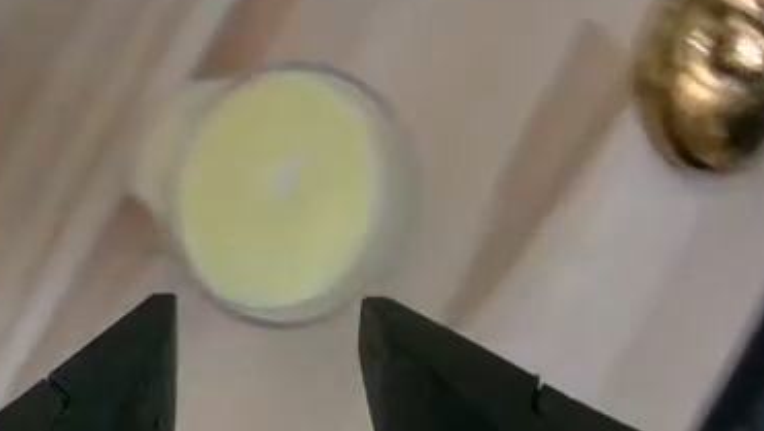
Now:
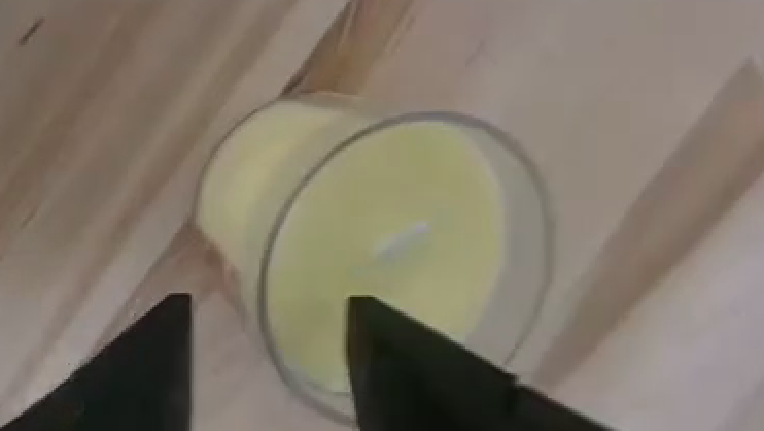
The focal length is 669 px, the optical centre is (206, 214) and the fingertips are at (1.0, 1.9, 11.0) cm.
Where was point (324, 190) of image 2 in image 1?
[212, 140]
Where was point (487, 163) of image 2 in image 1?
[348, 105]
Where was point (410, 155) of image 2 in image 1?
[283, 103]
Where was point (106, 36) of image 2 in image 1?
[39, 45]
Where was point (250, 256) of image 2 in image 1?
[162, 198]
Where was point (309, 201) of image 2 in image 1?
[202, 150]
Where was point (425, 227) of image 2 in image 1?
[302, 166]
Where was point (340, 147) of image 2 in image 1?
[219, 100]
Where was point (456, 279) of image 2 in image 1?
[339, 207]
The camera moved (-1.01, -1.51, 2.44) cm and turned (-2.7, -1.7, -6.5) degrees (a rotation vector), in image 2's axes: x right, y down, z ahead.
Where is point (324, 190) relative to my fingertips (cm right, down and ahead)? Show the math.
Match in image 1: (212, 140)
Lens distortion: small
Corrected for the turn = (212, 140) rotated by (2.7, 1.7, 6.5) degrees = (242, 110)
Shift in x = 242 − 324 = -82 px
Pixels from centre = 242 − 206 = 36 px
Depth = (focal length × move right − pixels from centre × move ahead) / shift = (669 × (-1.01) − 36 × 2.44) / (-82) = (-675.69 − 87.84) / (-82) = -763.53 / (-82) = 9.3 cm
Right of the camera = (x − centre x) × depth / focal length = (324 − 206) × 9.3 / 669 = 1.6 cm
Down from the camera = (y − centre y) × depth / focal length = (190 − 214) × 9.3 / 669 = -0.3 cm
From the fingertips = (right, down, depth) − fingertips = (1.6, -0.3, 9.3) − (1.0, 1.9, 11.0) = (0.6, -2.2, -1.7) cm
Between the fingers? no
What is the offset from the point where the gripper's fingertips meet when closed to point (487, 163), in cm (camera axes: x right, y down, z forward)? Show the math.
Match in image 1: (348, 105)
Lens distortion: small
Corrected for the turn = (348, 105) rotated by (2.7, 1.7, 6.5) degrees = (384, 90)
Shift in x = 384 − 487 = -103 px
Pixels from centre = 384 − 206 = 178 px
Depth = (focal length × move right − pixels from centre × move ahead) / shift = (669 × (-1.01) − 178 × 2.44) / (-103) = (-675.69 − 434.32) / (-103) = -1110.01 / (-103) = 10.8 cm
Right of the camera = (x − centre x) × depth / focal length = (487 − 206) × 10.8 / 669 = 4.5 cm
Down from the camera = (y − centre y) × depth / focal length = (163 − 214) × 10.8 / 669 = -0.8 cm
From the fingertips = (right, down, depth) − fingertips = (4.5, -0.8, 10.8) − (1.0, 1.9, 11.0) = (3.5, -2.7, -0.2) cm
Between the fingers? no
